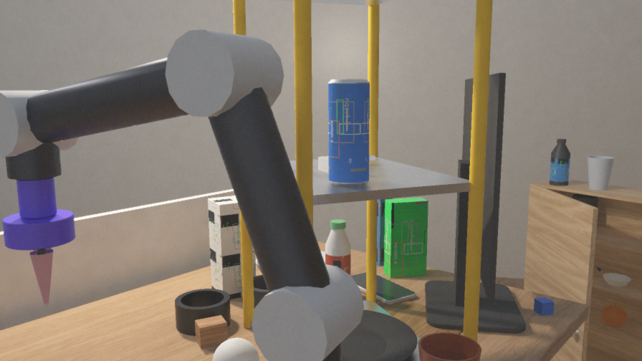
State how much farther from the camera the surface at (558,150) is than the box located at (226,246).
31.8 inches
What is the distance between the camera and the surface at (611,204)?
74.1 inches
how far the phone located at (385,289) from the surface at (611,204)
47.0 inches
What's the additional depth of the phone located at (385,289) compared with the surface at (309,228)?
22.3 inches
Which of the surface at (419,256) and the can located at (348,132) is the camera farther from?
The surface at (419,256)
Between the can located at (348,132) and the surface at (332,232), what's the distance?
16.5 inches
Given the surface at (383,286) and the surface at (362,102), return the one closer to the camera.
The surface at (362,102)
